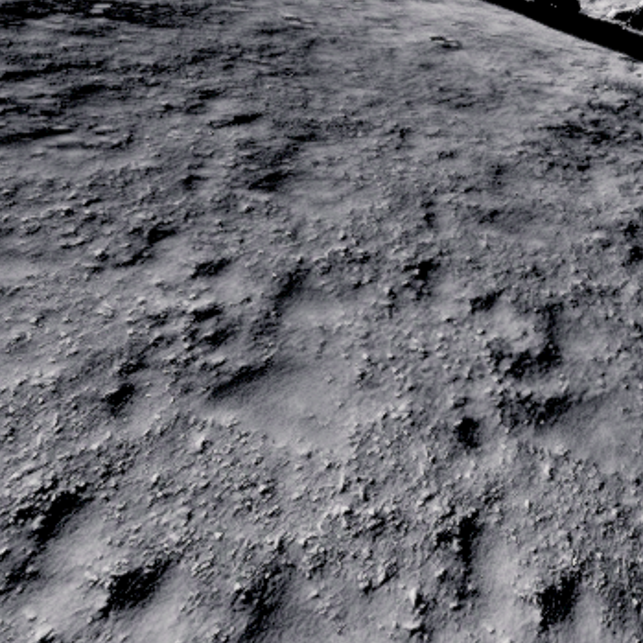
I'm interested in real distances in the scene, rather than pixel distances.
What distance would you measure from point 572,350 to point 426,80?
327 inches

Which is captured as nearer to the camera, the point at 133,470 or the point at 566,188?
the point at 133,470

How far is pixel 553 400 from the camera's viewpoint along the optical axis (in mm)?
8029

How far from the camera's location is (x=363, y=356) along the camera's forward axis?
8.00m

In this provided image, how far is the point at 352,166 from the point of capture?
10783 millimetres

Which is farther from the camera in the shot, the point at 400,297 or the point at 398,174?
the point at 398,174

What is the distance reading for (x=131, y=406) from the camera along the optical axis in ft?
23.0

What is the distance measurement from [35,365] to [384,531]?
4.30m

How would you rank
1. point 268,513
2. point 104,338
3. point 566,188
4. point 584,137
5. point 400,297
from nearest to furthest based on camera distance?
point 268,513, point 104,338, point 400,297, point 566,188, point 584,137

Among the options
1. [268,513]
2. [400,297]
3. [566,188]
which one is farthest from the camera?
[566,188]

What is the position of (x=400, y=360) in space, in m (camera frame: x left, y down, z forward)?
(-1.09, 0.47, 8.06)

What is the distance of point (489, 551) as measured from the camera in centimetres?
656

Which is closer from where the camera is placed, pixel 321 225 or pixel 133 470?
pixel 133 470

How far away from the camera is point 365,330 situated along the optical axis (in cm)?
828

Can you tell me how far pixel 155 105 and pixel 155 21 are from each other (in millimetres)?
3653

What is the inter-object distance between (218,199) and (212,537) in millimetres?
5251

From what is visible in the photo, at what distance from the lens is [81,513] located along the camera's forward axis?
20.4 ft

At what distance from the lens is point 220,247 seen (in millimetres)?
8842

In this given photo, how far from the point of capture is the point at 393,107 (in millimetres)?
12576

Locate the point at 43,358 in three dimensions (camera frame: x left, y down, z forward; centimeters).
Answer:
(317, 35, 722)

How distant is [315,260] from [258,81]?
17.7 feet

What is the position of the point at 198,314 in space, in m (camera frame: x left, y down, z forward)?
(1.60, -0.16, 8.00)

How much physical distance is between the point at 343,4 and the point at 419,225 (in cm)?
990
